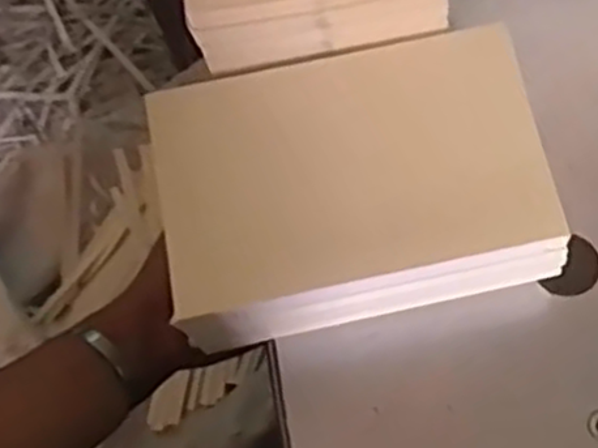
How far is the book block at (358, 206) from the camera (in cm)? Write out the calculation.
Endpoints: (162, 225), (541, 141)
Physical size ≈ 22.7 cm
Size in pixels = sqrt((541 - 162)^2 + (225 - 141)^2) = 388 px
Focal length ≈ 880 px
Distance = focal length * physical size / size in pixels = 880 * 22.7 / 388 = 51.5 cm
